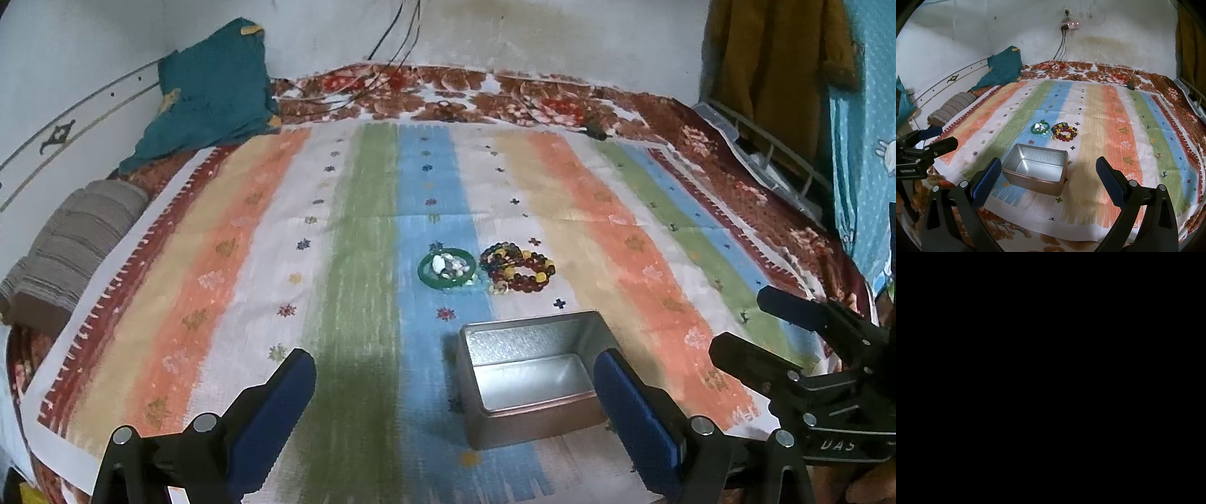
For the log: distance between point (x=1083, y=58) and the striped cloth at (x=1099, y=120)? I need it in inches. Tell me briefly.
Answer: roughly 31.0 in
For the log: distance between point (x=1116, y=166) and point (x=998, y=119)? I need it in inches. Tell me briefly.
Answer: roughly 20.1 in
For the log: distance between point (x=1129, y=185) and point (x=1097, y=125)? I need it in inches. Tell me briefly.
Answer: roughly 15.3 in
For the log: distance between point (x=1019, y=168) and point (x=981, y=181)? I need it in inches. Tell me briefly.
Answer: roughly 10.4 in
